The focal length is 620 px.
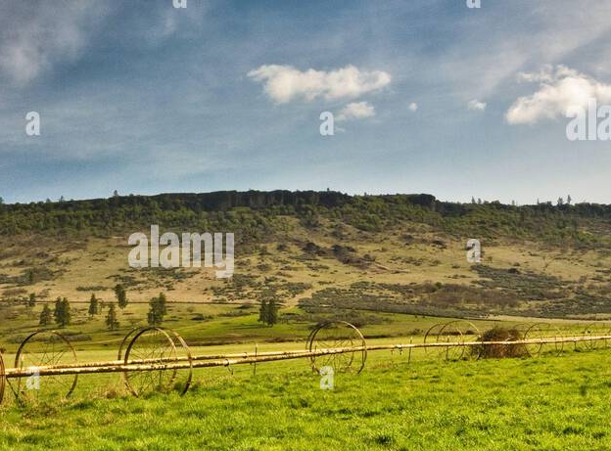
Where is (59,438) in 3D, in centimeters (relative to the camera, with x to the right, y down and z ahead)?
(-556, 484, 1276)

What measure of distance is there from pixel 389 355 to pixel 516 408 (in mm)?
37976

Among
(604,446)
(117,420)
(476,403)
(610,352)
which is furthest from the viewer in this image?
(610,352)

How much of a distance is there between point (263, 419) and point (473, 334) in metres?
47.3

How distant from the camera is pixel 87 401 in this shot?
18.1 meters

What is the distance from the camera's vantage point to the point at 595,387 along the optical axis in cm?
2161

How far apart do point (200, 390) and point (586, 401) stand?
11.6 metres

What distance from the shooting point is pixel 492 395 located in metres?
19.8

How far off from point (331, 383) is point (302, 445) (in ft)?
36.8

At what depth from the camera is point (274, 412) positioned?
16.3 meters

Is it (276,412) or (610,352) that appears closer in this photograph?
(276,412)

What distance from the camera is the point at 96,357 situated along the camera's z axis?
55.6 metres

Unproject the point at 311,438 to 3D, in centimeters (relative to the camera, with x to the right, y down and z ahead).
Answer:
(10, 460, 1307)

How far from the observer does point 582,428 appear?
14.3m

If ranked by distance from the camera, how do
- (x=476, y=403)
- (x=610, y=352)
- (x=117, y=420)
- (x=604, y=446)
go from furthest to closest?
(x=610, y=352) → (x=476, y=403) → (x=117, y=420) → (x=604, y=446)

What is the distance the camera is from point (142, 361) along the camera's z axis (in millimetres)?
21473

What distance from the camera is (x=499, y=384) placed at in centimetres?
2305

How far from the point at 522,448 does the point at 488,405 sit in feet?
18.5

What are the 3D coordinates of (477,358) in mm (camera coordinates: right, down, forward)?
(9632, 7942, 37895)

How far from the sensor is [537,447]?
12366 millimetres

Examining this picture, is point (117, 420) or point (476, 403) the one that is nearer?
point (117, 420)

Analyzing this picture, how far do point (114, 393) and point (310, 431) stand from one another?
8811mm
